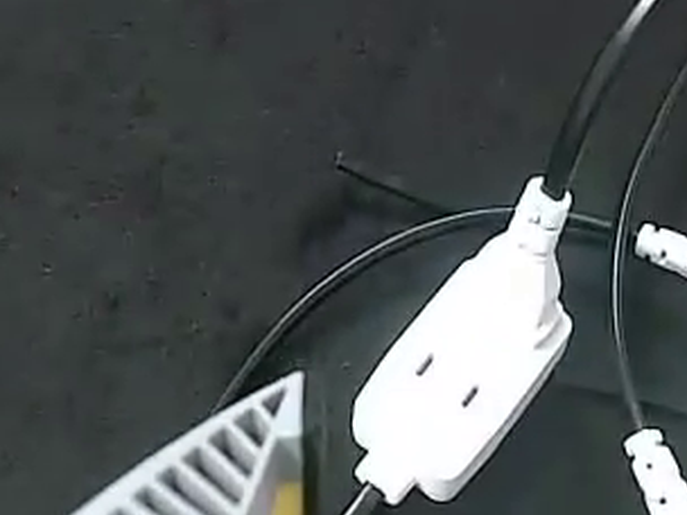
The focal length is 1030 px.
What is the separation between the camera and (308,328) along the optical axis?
9.93 inches

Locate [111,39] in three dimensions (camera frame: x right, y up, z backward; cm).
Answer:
(-6.7, 6.3, -29.6)

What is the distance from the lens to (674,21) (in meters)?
0.298

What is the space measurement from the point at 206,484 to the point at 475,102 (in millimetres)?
196

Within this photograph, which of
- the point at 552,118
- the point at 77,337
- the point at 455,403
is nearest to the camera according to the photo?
the point at 455,403

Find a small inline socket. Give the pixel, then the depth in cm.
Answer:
[462,362], 22.4 cm

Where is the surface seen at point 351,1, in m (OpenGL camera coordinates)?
(0.002, 0.076, -0.302)

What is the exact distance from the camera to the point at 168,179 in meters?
0.273

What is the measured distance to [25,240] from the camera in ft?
0.868

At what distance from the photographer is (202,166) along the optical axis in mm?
275

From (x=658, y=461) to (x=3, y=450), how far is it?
0.145 m

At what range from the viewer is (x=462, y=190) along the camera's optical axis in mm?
271

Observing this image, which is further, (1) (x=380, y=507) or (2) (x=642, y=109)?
(2) (x=642, y=109)

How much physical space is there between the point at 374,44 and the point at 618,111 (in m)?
0.072

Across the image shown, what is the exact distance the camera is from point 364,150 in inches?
10.92

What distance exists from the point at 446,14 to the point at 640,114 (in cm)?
6.3

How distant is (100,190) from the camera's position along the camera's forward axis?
27.2 centimetres

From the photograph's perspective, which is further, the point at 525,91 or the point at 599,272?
the point at 525,91
